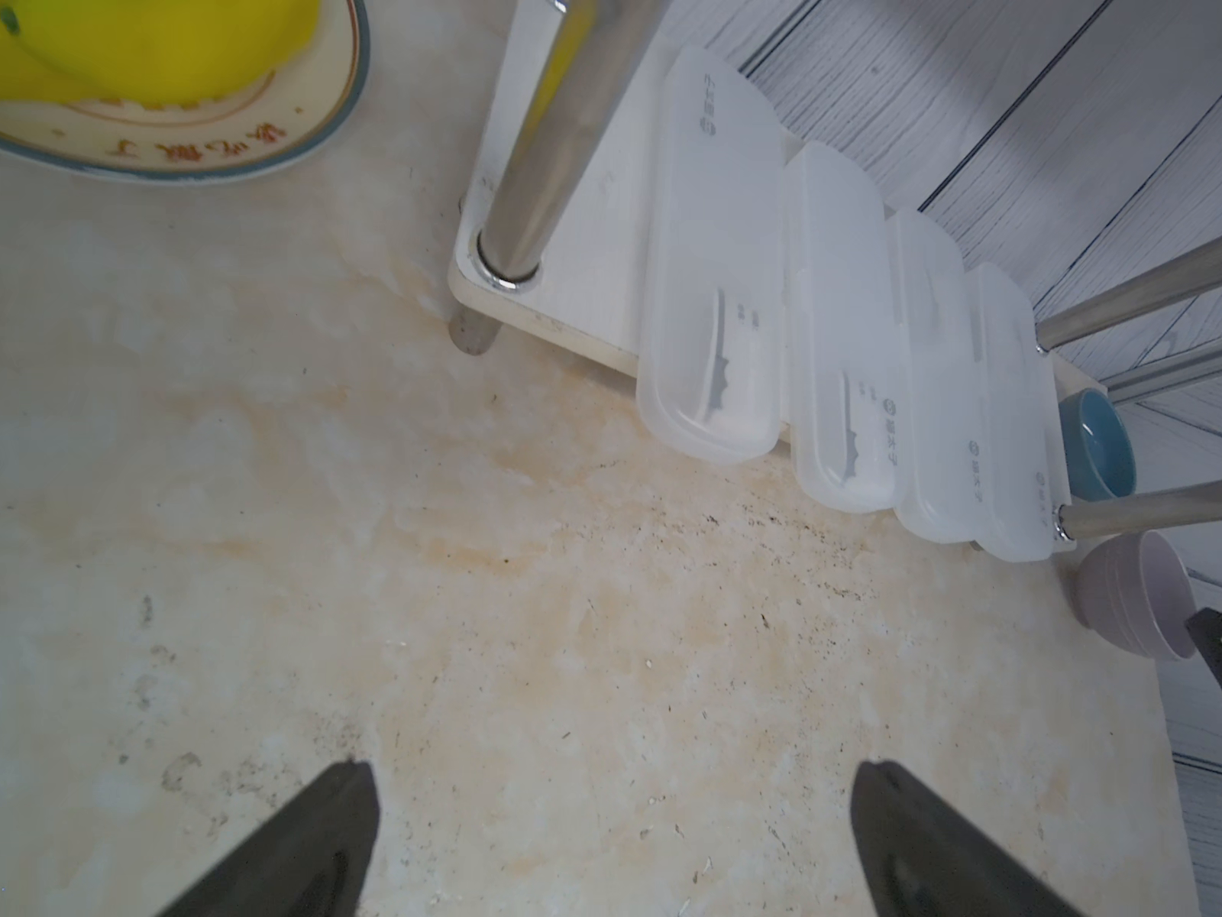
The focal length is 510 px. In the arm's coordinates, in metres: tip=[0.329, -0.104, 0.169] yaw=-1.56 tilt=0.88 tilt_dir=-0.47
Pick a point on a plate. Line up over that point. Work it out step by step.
Plate: at (242, 135)
Going straight down, the gripper lands at: (429, 701)
Gap right in the image ≈ -0.104 m
Gap up in the image ≈ 0.225 m
Image right, in the arm's axes = (cos(yaw), sin(yaw)) = (cos(-1.56), sin(-1.56)) = (0.011, -1.000)
Image up, in the arm's axes = (-sin(yaw), cos(yaw)) = (1.000, 0.011)
Move = gap right * image right + gap up * image up = -0.104 * (0.011, -1.000) + 0.225 * (1.000, 0.011) = (0.224, 0.106) m
New position = tip + move = (0.329, -0.104) + (0.224, 0.106) = (0.553, 0.002) m
Distance to move = sqrt(0.224^2 + 0.106^2) = 0.248 m
Already lined up (within 0.02 m)? 0.248 >= 0.02, so no
